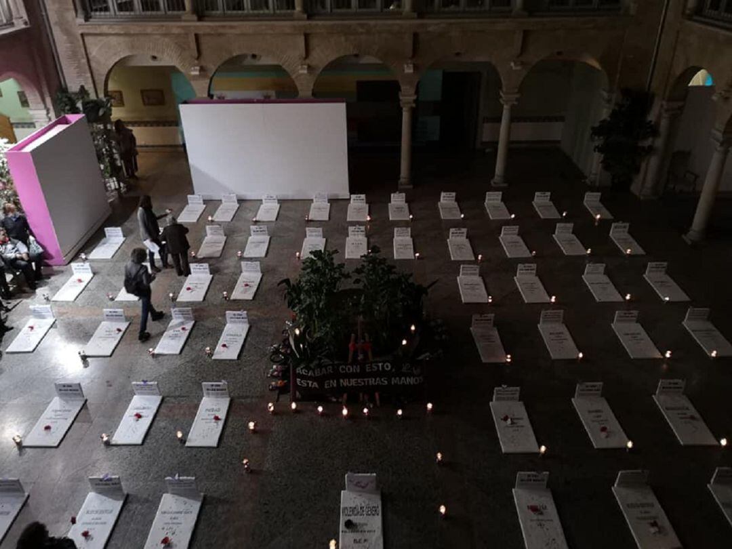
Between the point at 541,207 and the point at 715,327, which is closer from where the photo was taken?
the point at 715,327

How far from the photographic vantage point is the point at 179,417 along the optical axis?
9445 mm

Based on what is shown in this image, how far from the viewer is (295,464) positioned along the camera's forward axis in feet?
28.2

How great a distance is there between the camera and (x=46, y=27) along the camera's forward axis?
51.4ft

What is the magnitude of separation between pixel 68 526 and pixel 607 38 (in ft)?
52.1

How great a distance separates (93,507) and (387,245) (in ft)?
27.8

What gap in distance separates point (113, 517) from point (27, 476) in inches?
65.8

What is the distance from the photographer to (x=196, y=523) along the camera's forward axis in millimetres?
7758

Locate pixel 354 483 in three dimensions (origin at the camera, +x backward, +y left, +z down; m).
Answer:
(-8.02, 0.15, 2.77)

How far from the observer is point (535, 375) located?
33.5 feet

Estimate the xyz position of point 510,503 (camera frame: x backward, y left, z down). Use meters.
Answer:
(-7.98, -1.91, 3.02)

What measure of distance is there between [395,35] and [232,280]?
25.5 ft

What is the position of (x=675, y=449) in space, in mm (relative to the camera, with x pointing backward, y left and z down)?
(-8820, -4504, 2541)

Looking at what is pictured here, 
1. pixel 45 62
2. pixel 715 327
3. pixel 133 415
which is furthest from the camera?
pixel 45 62

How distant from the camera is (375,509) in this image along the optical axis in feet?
25.9

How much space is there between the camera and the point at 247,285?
12789 millimetres

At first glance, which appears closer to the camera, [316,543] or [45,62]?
[316,543]

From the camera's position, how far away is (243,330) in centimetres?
1130

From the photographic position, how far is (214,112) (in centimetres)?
1603

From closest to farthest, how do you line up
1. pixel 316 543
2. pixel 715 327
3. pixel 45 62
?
pixel 316 543
pixel 715 327
pixel 45 62

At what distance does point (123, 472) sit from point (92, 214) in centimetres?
871

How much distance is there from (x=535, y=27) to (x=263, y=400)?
1180 centimetres

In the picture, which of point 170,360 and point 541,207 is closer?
point 170,360
